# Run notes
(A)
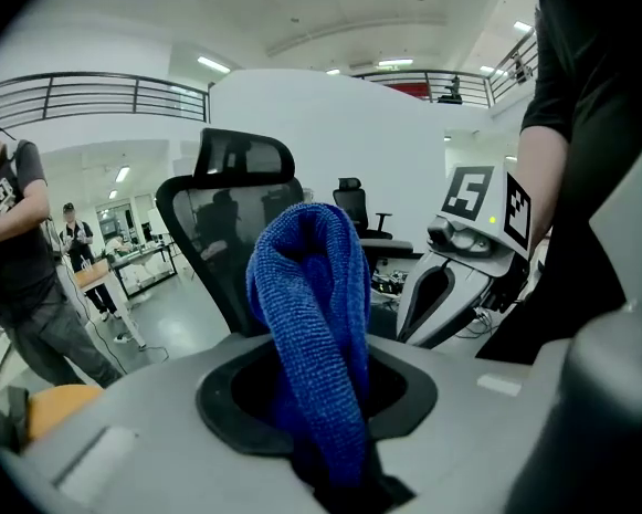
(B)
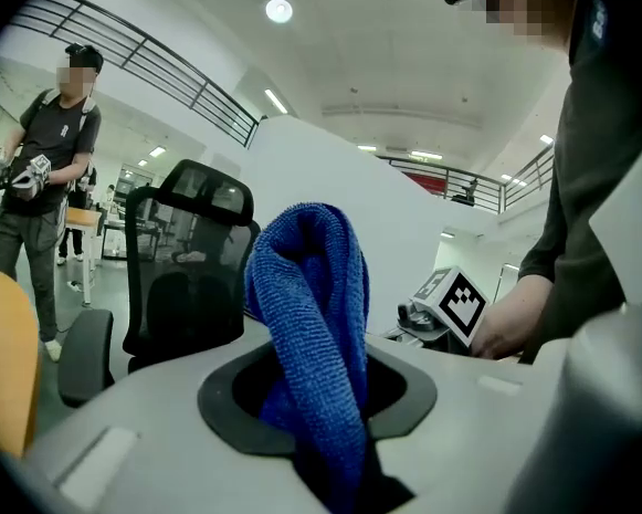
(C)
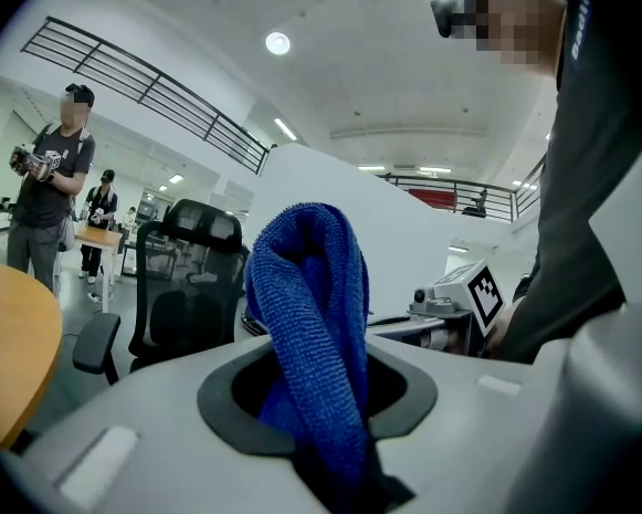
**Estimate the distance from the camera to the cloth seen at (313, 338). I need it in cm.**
6.5

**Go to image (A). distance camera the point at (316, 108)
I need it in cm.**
181.2

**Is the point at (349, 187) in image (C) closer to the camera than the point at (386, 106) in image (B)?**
Yes.

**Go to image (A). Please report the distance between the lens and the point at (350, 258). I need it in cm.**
8.1

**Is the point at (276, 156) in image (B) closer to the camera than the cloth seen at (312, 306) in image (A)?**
No.

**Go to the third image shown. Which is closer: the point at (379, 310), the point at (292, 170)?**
point at (379, 310)

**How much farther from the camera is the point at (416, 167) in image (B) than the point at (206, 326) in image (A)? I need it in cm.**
203.6

